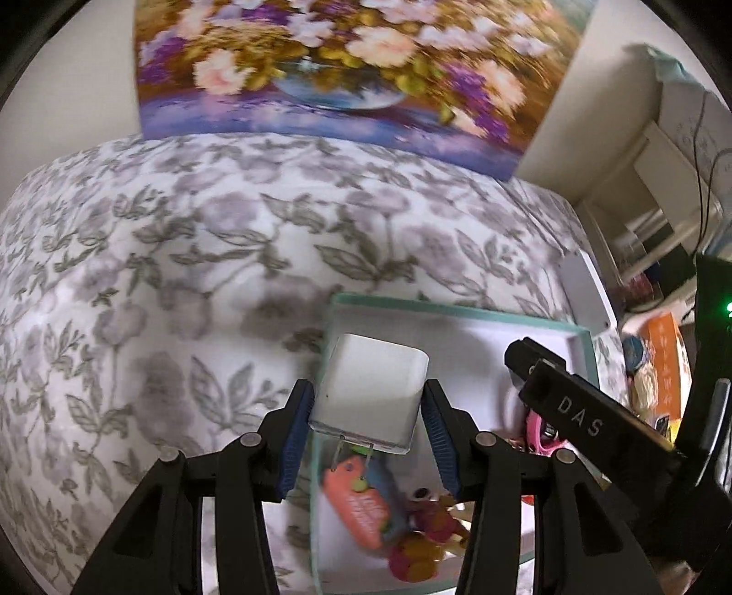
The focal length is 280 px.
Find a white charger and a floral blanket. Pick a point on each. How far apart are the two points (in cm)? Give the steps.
White charger: at (369, 391), depth ≈ 11.1 cm
Floral blanket: at (169, 278), depth ≈ 20.6 cm
Gap across the image ≈ 18.8 cm
Depth gap = 20.6 − 11.1 = 9.5 cm
Straight-line distance = √(gap across the image² + depth gap²) = √(18.8² + 9.5²) = 21.1 cm
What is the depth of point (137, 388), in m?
0.17
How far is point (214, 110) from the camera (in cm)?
26.6
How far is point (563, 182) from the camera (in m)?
0.42
